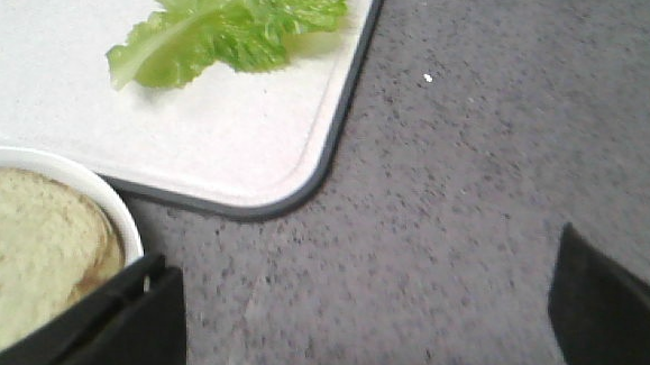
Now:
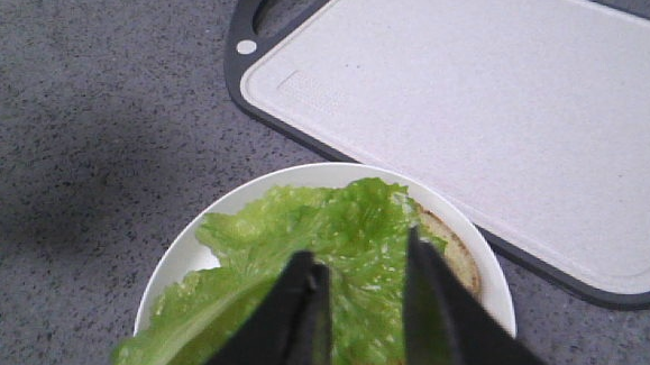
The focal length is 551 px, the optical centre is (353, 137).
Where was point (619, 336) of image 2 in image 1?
[268, 246]
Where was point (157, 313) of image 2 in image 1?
out of view
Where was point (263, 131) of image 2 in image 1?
out of view
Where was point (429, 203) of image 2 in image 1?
[54, 171]
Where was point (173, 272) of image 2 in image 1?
out of view
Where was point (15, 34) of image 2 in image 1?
out of view
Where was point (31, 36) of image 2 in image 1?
out of view
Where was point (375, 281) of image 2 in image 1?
out of view
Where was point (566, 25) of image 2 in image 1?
out of view
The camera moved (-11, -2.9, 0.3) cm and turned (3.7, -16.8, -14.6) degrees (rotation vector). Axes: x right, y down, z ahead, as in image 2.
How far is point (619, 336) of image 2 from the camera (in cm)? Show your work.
In image 1: (268, 246)
Lens distortion: small
Without the rotation = (268, 246) rotated by (-3.7, 16.8, 14.6) degrees = (399, 278)
Shift in x = 399 − 619 = -220 px
Pixels from centre = 399 − 353 = 46 px
Depth = (focal length × move right − pixels from centre × move ahead) ÷ shift = (551 × (-11) − 46 × 0.3) ÷ (-220) = (-6061 − 13.8) ÷ (-220) = -6074.8 ÷ (-220) = 27.6 cm
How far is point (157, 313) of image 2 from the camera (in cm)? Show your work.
In image 1: out of view, so can't triangulate
Depth by eye ≈ 26.3 cm
